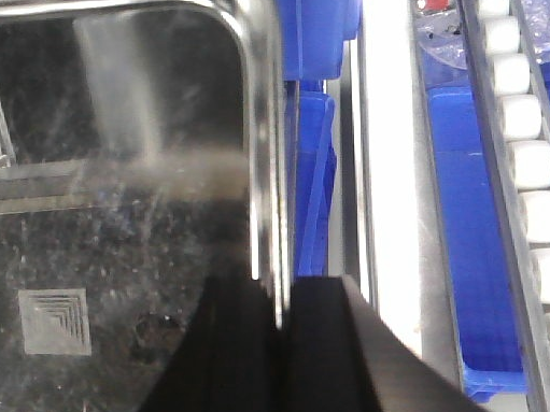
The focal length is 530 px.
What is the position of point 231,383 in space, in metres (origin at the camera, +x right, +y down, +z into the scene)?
(-0.007, 0.027, 0.084)

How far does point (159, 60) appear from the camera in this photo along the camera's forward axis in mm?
172

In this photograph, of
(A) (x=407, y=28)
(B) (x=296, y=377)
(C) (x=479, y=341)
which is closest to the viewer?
(B) (x=296, y=377)

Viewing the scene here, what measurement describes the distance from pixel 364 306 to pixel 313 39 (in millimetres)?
227

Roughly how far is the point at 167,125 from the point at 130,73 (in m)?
0.021

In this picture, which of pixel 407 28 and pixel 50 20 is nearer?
pixel 50 20

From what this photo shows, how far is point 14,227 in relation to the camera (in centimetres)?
19.0

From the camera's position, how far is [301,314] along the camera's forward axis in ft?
0.336

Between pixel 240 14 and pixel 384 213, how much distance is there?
0.147m

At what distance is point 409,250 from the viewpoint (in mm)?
267

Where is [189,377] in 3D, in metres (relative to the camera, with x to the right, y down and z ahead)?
(-0.013, 0.027, 0.086)

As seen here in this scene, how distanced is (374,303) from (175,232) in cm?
11.8

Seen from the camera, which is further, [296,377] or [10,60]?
[10,60]

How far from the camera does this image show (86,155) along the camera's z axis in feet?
0.599

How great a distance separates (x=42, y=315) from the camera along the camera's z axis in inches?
7.41

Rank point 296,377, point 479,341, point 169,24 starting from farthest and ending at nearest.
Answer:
1. point 479,341
2. point 169,24
3. point 296,377

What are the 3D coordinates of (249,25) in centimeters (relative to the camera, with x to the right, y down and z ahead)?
(-0.8, -5.7, 16.4)

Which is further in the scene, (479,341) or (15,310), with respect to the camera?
(479,341)

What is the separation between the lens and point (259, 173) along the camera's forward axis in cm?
17.1

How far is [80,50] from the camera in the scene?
17.7 centimetres

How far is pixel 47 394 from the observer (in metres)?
0.185

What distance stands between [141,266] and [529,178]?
0.762 ft
